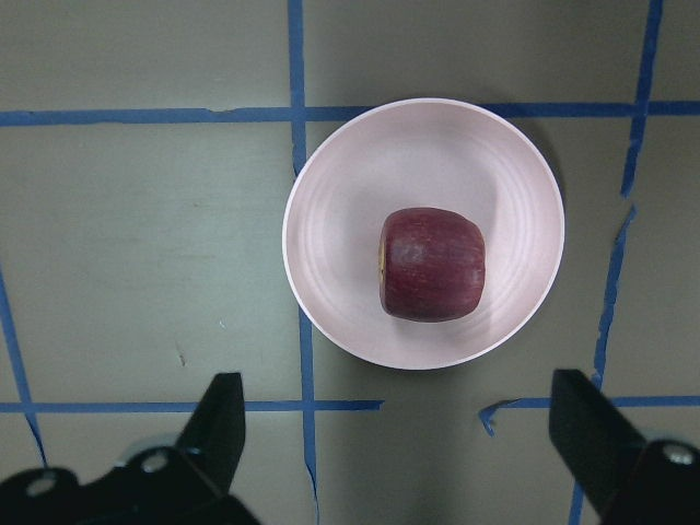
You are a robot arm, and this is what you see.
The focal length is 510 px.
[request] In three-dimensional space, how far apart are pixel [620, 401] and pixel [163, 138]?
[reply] 42.2 cm.
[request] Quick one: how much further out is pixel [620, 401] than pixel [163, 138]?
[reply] 6.7 cm.
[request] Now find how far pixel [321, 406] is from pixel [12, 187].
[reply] 29.2 cm.
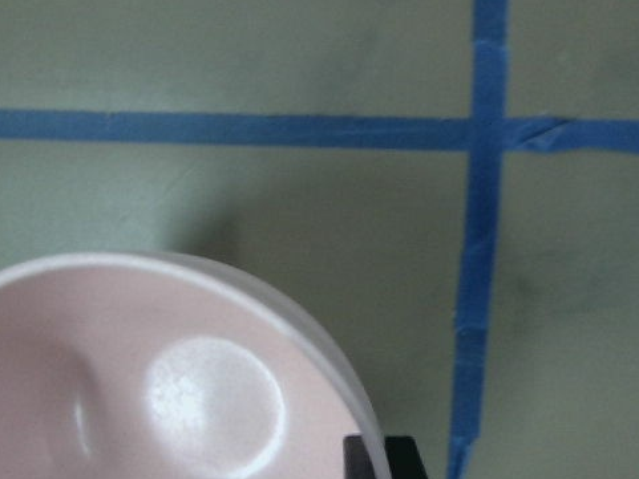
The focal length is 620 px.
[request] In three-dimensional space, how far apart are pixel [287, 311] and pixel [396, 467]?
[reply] 4.5 cm.
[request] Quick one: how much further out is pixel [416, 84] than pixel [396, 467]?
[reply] 4.2 cm.
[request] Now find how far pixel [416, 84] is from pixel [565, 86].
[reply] 4.2 cm.
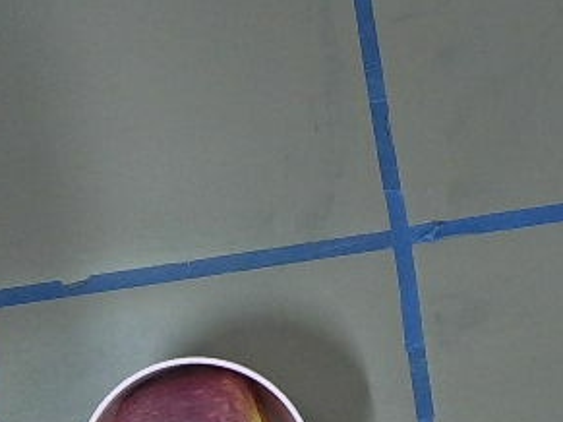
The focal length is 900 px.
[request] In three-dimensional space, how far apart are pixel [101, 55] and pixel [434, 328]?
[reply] 23.7 cm.
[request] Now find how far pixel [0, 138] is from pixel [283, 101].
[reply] 15.8 cm.
